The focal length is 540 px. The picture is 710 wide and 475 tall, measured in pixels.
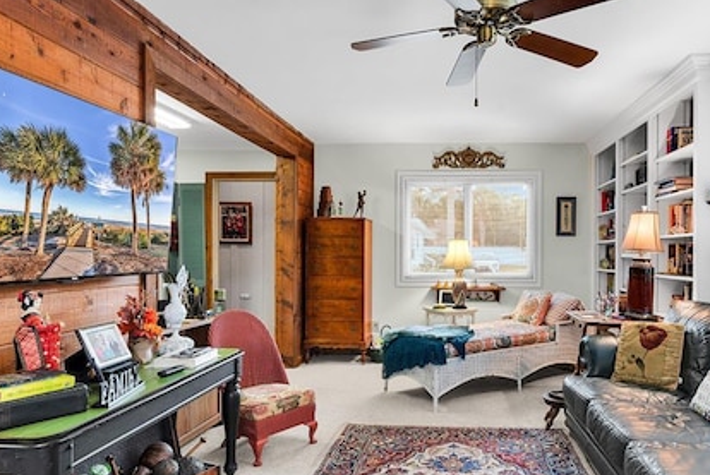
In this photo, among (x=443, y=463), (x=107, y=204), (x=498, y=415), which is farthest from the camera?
(x=498, y=415)

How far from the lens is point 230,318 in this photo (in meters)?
3.69

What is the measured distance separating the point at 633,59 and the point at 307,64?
7.30 ft

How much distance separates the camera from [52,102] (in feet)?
7.26

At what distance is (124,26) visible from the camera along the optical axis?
3034mm

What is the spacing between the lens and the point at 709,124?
3.43 m

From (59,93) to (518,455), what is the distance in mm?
2954

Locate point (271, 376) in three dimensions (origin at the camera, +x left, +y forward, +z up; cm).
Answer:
(55, 375, -95)

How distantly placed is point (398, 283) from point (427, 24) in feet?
12.4

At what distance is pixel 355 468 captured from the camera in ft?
10.1

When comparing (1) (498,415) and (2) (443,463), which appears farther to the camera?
(1) (498,415)

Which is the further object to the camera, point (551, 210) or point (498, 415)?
point (551, 210)

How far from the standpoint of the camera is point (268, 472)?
311 centimetres

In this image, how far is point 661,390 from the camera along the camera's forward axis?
9.71 ft

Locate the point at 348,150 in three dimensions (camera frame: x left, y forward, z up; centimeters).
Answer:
(4, 667, 104)

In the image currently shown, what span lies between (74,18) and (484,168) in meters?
4.68

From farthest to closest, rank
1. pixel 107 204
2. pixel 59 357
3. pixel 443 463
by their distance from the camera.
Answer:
pixel 443 463 → pixel 107 204 → pixel 59 357

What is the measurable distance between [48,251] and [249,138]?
3077 millimetres

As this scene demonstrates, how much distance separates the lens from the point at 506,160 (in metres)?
6.37

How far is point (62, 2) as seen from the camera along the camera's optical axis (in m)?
2.57

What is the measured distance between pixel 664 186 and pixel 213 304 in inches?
190

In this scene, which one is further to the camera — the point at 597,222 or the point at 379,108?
the point at 597,222

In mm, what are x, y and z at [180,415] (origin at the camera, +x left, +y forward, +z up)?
(1067, 3503, -1121)
